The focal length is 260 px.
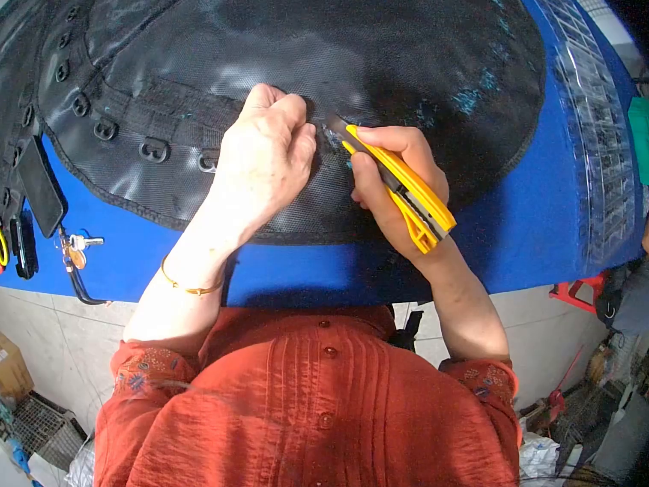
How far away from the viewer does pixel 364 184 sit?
210 mm

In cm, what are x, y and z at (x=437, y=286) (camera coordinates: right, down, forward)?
(12.4, 4.5, 26.4)

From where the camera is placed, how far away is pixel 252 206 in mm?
191

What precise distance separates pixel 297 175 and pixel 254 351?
0.502 feet

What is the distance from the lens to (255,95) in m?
0.200

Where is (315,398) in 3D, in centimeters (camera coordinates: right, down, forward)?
(-0.4, 12.2, 18.1)

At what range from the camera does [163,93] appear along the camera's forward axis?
0.697 ft

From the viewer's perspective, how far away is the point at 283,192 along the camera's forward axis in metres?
0.199

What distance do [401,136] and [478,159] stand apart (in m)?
0.163

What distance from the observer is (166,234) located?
0.833ft

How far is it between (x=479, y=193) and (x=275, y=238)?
9.99 inches

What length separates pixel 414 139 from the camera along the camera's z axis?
0.181 metres

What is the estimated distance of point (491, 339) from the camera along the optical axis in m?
0.269

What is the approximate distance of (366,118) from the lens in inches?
9.90

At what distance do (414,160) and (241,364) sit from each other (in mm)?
212

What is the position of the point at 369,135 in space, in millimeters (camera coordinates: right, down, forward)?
(39, -88, 201)

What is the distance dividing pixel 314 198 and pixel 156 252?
0.630 feet

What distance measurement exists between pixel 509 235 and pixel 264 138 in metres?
0.327
